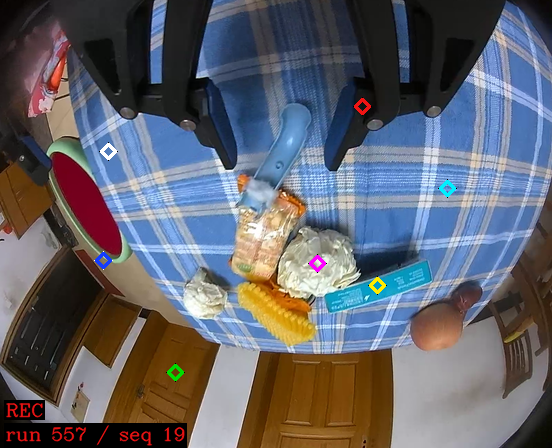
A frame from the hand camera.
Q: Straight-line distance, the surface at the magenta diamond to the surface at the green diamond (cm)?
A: Roughly 216.9 cm in a straight line.
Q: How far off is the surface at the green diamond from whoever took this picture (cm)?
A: About 144.5 cm.
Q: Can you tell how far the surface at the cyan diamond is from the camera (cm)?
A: Its depth is about 12.6 cm.
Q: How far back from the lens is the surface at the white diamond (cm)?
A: I'd estimate 15.4 cm.
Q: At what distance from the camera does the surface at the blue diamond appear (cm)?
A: 149.7 cm from the camera.
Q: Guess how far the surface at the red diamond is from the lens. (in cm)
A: 6.8 cm or so.
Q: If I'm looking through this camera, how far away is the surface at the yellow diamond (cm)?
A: 14.2 cm from the camera.
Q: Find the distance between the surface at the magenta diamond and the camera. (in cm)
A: It's about 13.2 cm away.
